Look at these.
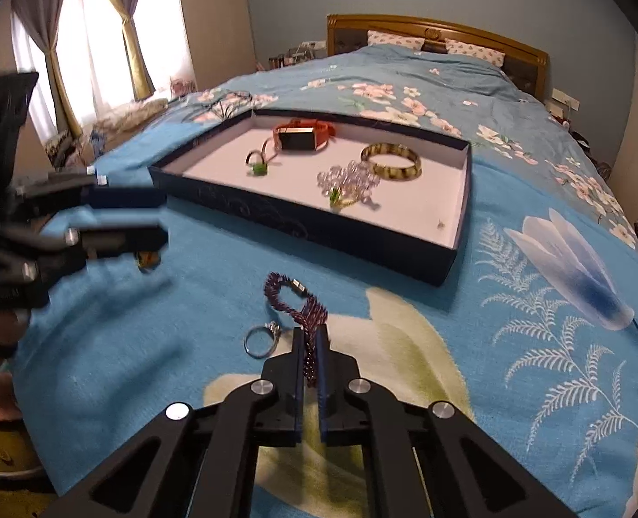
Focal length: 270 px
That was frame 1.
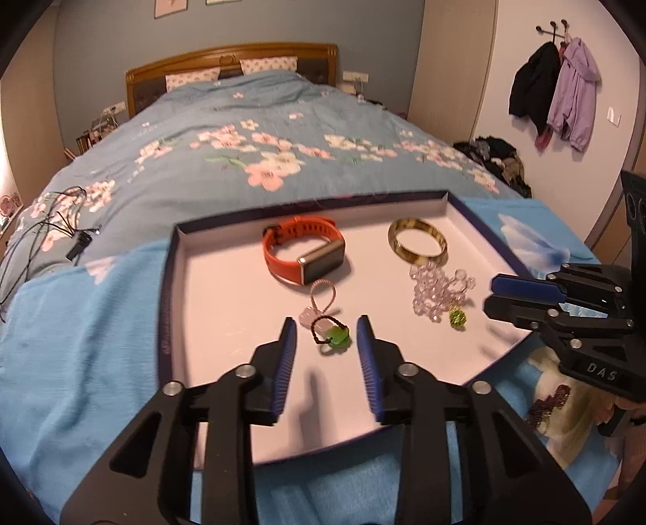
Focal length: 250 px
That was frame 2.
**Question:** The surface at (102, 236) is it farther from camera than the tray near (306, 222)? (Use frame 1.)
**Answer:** no

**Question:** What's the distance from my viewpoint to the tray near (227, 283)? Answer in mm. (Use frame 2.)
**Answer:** about 184 millimetres

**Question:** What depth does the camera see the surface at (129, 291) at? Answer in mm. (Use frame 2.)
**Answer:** about 163 millimetres

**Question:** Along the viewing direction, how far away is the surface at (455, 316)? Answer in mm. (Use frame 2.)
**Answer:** about 170 millimetres

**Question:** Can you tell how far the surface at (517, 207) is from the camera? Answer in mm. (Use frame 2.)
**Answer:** about 341 millimetres

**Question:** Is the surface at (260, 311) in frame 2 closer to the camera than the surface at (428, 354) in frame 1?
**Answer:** no

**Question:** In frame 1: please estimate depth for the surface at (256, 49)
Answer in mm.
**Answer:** about 2227 millimetres

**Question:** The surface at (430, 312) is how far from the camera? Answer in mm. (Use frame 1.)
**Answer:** about 145 millimetres

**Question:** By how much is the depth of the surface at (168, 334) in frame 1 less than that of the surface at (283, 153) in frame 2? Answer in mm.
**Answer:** 360 millimetres

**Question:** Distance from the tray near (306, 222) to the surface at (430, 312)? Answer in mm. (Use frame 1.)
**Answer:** about 97 millimetres

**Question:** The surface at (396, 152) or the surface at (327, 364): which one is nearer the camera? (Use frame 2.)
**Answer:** the surface at (327, 364)

